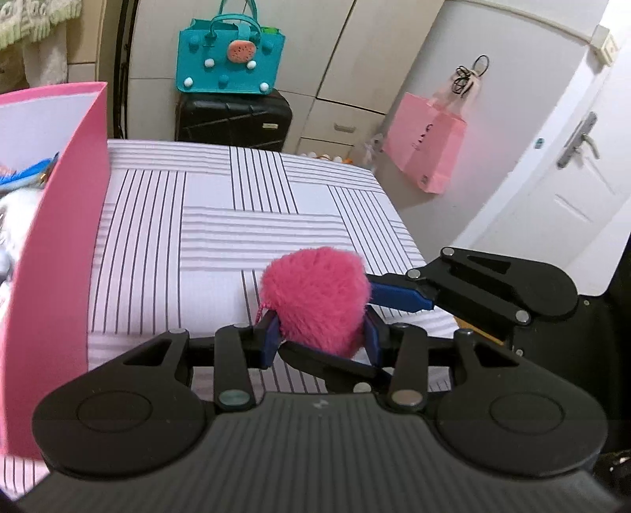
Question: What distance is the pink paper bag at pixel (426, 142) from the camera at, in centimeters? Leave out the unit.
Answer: 88.0

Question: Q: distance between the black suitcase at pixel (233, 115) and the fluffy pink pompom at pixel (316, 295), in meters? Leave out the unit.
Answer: 0.778

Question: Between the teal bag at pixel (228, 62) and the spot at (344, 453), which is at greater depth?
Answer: teal bag at pixel (228, 62)

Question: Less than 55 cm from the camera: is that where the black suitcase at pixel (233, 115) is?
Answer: no

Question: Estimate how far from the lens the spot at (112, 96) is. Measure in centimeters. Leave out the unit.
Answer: 88.6

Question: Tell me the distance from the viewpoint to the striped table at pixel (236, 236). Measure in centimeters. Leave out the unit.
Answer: 27.1

